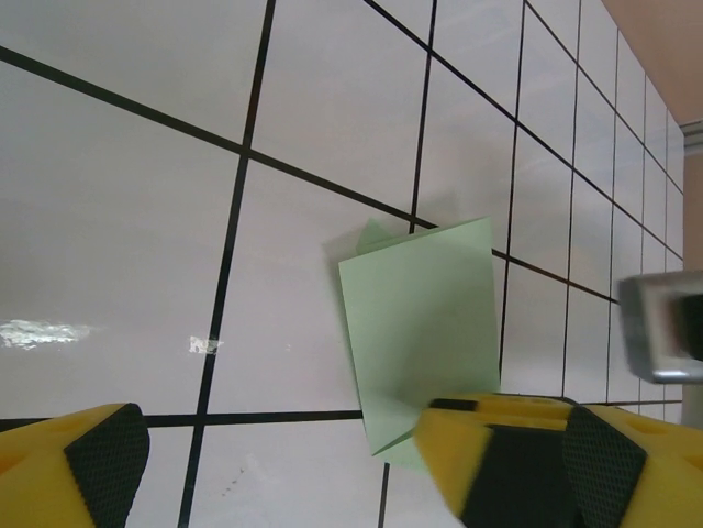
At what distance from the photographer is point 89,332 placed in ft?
0.429

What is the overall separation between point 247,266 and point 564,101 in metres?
0.330

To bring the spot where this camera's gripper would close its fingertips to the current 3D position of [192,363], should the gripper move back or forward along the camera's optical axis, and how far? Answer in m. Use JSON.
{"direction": "forward", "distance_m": 0.057}

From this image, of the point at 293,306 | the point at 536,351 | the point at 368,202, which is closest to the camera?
the point at 293,306

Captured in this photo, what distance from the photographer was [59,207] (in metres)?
0.127

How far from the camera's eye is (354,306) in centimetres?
19.7

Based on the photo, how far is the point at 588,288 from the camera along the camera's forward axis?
388mm

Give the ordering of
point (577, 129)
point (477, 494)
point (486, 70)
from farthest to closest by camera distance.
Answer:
point (577, 129), point (486, 70), point (477, 494)

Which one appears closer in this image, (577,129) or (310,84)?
(310,84)

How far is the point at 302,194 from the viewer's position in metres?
0.185

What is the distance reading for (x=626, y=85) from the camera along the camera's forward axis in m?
0.482

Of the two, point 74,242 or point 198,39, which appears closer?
point 74,242

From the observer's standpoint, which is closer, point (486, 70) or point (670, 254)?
point (486, 70)

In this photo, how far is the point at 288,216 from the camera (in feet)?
0.590

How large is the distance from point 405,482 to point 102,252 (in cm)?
17.8

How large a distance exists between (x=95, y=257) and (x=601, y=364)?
425 mm

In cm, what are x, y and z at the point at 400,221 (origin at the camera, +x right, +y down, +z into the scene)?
(2.6, -2.3, 22.4)

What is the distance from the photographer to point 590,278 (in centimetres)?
39.3

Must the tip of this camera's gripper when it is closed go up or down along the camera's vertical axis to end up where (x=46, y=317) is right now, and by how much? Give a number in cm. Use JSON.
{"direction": "up", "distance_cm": 2.0}

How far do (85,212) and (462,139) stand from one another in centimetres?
21.0

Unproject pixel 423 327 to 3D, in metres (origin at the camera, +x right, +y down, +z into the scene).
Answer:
(0.038, 0.031, 0.224)

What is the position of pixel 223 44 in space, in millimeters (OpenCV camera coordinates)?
(-48, -84, 163)

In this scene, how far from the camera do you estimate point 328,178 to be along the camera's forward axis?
0.638ft

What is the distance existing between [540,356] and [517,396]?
0.127m

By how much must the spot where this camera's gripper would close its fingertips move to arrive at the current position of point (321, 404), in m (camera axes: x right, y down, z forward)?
(-0.014, 0.025, 0.093)

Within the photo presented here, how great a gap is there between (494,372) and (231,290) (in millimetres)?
171

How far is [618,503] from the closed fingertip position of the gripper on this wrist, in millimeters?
50
